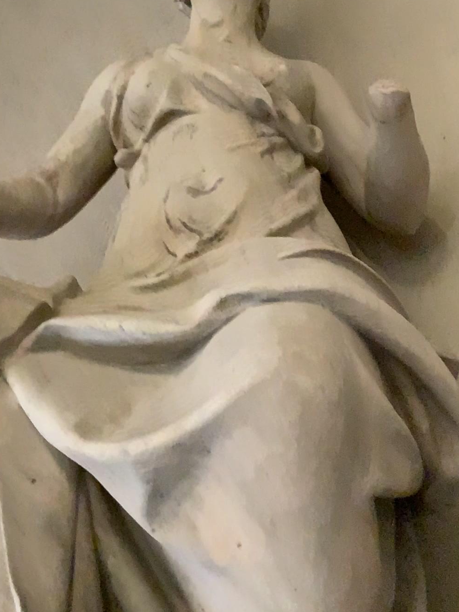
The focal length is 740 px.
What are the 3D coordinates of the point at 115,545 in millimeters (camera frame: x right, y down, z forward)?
(-187, 390, 1238)

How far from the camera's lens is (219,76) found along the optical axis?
2.09 meters

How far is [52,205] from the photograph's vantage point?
2188mm

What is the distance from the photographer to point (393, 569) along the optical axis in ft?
4.47

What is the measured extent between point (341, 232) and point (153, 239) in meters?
0.82

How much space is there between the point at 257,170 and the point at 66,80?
4.94ft

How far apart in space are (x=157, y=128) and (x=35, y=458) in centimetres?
117

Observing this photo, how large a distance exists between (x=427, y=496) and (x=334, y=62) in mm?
1812

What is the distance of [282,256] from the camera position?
1493 mm

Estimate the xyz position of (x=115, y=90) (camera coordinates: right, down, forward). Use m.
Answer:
(-0.36, -0.68, 2.29)

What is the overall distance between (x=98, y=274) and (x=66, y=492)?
30.2 inches

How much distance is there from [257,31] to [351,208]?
3.52ft

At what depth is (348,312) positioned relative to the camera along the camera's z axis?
1.24 meters

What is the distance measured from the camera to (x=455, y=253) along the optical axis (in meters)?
2.35

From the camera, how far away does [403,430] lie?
1.27m

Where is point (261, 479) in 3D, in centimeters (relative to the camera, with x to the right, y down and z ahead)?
(4, 24, 105)

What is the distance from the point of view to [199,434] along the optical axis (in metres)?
1.06

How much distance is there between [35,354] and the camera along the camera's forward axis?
1411 mm
